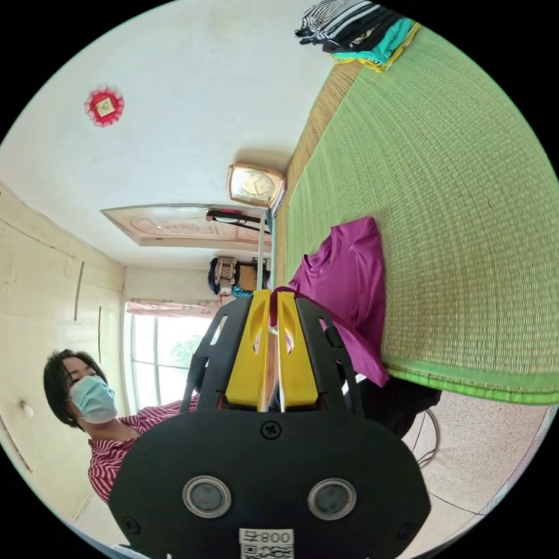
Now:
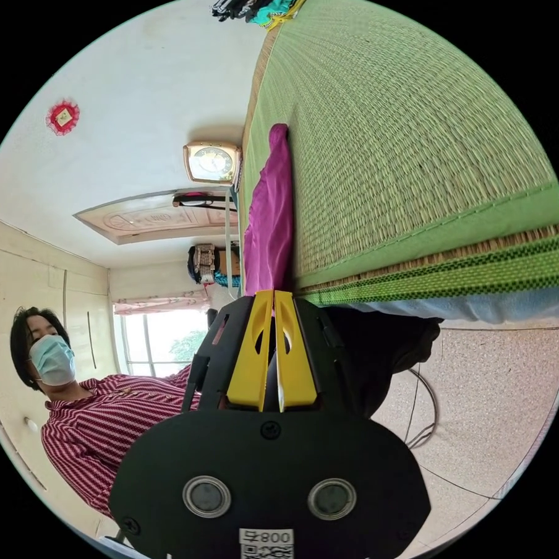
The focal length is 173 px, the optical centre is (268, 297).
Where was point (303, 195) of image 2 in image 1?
[393, 295]
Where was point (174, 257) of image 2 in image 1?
[194, 265]
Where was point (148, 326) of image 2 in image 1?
[158, 329]
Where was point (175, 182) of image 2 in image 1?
[212, 198]
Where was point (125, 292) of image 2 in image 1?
[140, 291]
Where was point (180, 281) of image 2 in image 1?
[197, 289]
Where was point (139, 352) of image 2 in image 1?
[145, 352]
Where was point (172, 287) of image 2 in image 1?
[188, 294]
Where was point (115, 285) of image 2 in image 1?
[131, 283]
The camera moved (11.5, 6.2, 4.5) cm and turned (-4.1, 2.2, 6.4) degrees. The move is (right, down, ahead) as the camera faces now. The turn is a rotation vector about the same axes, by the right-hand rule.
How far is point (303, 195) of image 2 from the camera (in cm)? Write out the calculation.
Match in image 1: (393, 295)
Lens distortion: too large to triangulate
Depth: about 14.5 cm
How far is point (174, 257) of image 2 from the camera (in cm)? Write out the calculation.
Match in image 1: (194, 265)
Lens distortion: too large to triangulate
Depth: about 215.2 cm
